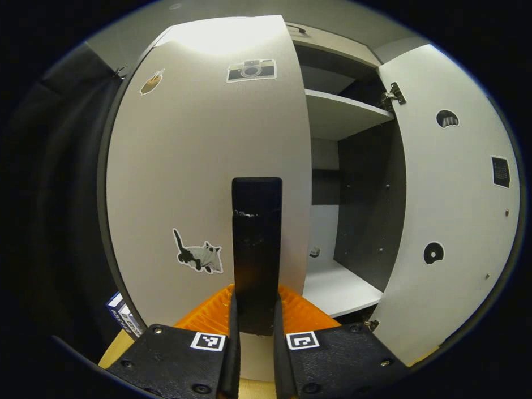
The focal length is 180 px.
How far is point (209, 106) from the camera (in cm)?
13.6
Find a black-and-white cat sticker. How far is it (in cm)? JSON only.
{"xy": [198, 256], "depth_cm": 14.8}
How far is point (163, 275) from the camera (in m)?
0.15
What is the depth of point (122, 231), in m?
0.15
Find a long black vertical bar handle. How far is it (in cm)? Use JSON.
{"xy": [256, 190], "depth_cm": 10.2}
